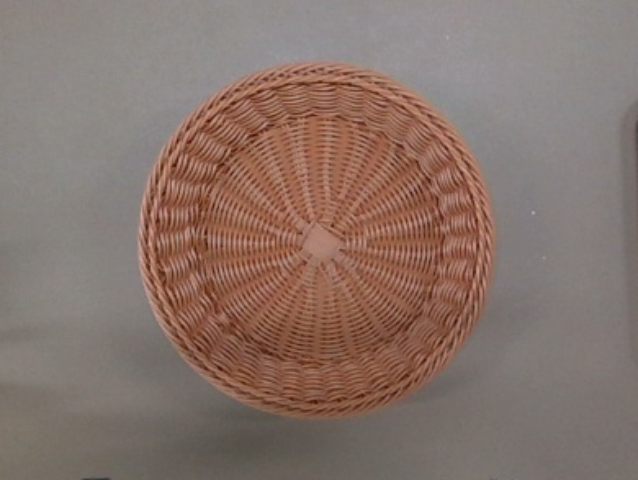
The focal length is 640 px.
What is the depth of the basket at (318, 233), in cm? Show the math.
Physical size ≈ 29.1 cm
Edges: (315, 64), (315, 416)
Size in the image = 416 − 64 = 352 px
Distance = focal length × physical size ÷ size in the image = 640 × 29.1 ÷ 352 = 52.9 cm
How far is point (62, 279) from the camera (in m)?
0.58
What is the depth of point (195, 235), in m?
0.56
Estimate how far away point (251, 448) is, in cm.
60.9
